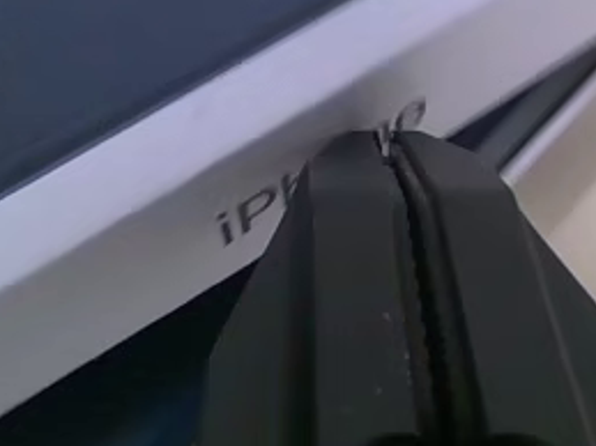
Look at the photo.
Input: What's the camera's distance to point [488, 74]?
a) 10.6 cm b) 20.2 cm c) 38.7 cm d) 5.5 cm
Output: a
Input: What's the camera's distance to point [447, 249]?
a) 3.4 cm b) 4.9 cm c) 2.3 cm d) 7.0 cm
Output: d
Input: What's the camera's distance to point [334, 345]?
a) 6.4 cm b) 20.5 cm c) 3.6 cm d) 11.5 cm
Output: a
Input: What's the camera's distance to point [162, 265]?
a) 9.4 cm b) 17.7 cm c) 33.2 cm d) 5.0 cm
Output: a
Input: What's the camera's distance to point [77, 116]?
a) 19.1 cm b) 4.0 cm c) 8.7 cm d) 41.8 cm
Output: c
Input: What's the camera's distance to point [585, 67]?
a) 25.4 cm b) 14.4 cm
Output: b
